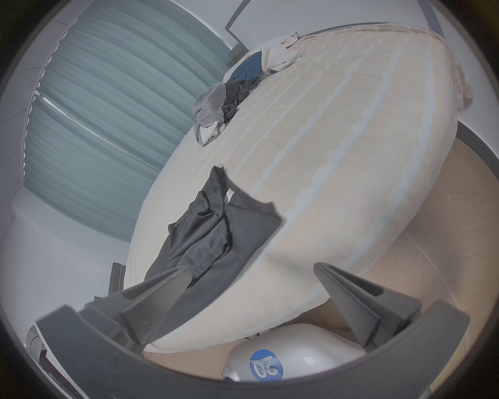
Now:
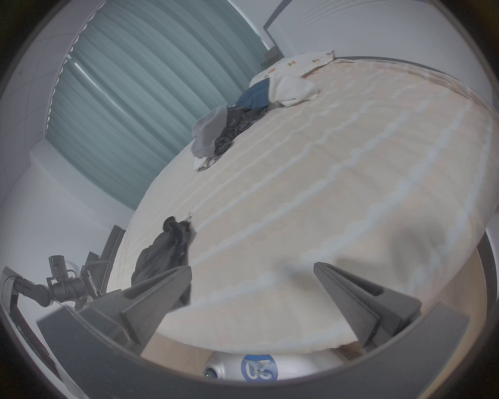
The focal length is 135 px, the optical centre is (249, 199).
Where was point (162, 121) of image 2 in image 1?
[141, 137]
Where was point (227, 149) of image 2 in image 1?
[235, 113]
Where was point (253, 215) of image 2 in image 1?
[308, 112]
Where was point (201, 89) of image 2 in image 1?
[175, 97]
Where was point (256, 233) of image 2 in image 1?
[323, 115]
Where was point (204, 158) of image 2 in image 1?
[215, 123]
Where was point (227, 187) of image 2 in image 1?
[259, 122]
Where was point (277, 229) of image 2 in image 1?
[338, 105]
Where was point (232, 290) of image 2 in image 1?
[340, 154]
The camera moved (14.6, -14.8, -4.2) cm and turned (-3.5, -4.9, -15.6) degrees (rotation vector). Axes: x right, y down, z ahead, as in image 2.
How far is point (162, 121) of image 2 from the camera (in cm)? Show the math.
In image 1: (141, 137)
Lens distortion: too large to triangulate
Depth ≈ 131.1 cm
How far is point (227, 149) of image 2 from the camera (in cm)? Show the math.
In image 1: (235, 113)
Lens distortion: too large to triangulate
Depth ≈ 44.8 cm
